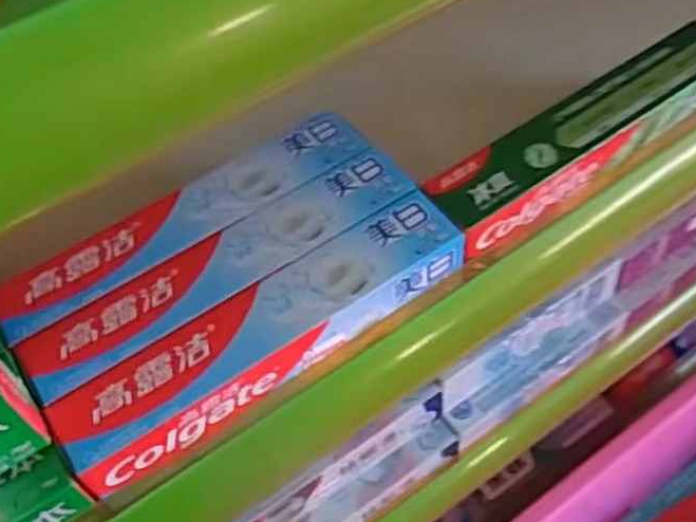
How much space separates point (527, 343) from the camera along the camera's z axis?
623 millimetres

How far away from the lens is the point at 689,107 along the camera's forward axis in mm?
436

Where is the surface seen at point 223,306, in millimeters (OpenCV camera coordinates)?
(-58, 22, 364)

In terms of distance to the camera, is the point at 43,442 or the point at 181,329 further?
the point at 181,329

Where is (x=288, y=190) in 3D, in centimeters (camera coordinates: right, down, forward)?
(-3.0, -3.6, 40.3)

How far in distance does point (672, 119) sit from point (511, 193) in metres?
0.12

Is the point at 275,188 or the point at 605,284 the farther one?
the point at 605,284

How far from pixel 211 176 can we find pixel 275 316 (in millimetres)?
97

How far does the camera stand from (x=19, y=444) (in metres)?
0.32

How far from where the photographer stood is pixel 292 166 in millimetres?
412

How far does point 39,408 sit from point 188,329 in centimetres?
7.1

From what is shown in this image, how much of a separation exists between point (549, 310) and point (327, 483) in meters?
0.22

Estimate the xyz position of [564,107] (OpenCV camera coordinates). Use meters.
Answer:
(0.119, -0.084, 0.422)

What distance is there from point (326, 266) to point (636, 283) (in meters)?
0.39

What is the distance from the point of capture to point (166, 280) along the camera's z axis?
376 mm

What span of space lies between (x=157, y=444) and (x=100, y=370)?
0.141 feet

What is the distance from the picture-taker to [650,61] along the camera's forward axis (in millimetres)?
434

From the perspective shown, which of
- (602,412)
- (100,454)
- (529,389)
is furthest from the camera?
(602,412)

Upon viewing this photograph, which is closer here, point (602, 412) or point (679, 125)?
point (679, 125)

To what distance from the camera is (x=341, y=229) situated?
15.04 inches

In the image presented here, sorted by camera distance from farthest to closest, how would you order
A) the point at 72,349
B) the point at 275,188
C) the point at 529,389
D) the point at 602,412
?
the point at 602,412
the point at 529,389
the point at 275,188
the point at 72,349

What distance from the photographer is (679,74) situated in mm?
422

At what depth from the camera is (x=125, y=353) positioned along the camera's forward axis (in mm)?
355
